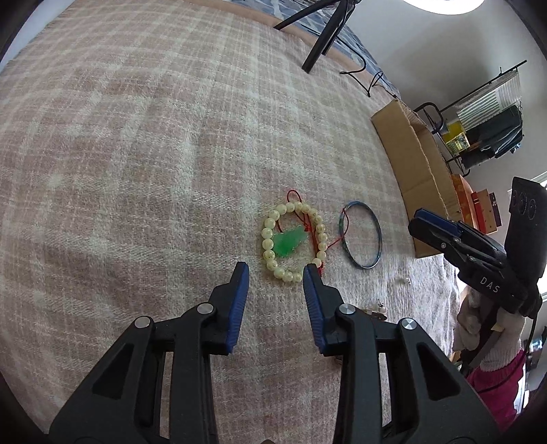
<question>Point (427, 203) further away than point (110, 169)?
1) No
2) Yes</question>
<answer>2) Yes</answer>
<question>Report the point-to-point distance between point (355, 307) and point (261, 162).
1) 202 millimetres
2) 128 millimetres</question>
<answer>2) 128 millimetres</answer>
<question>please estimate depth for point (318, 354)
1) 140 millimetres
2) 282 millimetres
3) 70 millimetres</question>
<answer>1) 140 millimetres</answer>
